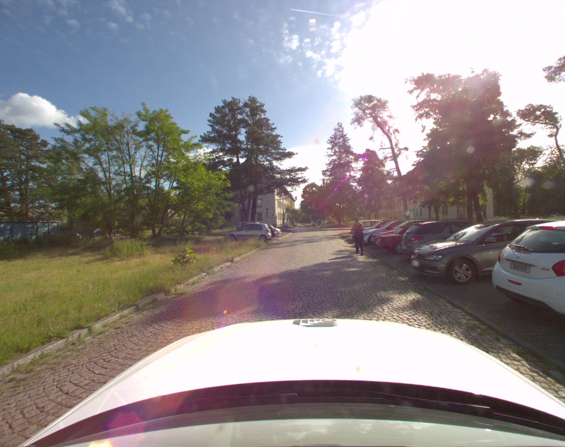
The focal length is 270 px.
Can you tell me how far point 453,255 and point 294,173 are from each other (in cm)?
3937

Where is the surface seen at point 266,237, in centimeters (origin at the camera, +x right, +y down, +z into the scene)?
(-115, 105, 2159)

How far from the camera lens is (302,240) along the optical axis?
20.9 meters

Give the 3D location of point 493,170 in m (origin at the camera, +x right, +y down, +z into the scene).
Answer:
(25.36, -6.30, 29.50)

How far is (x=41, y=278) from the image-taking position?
8659mm

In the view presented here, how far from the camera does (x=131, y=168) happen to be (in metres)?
20.6

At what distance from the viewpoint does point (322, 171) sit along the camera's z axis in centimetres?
6638

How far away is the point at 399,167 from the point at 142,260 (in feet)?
119

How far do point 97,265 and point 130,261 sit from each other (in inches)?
41.4

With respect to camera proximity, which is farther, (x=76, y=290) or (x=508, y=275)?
(x=76, y=290)

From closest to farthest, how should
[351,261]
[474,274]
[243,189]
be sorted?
[474,274], [351,261], [243,189]

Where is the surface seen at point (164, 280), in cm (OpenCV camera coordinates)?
(-287, 139, 709)

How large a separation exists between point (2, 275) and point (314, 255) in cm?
1024

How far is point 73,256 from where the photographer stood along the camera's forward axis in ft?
46.6

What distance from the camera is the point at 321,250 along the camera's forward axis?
1344cm

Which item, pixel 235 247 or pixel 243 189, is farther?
pixel 243 189

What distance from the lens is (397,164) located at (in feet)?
124

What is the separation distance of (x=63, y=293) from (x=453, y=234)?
30.7 ft

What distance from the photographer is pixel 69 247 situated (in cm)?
1796

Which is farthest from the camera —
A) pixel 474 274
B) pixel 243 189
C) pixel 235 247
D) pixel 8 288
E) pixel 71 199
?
pixel 243 189

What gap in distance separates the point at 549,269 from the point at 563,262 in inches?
6.9

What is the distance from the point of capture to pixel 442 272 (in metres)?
6.03
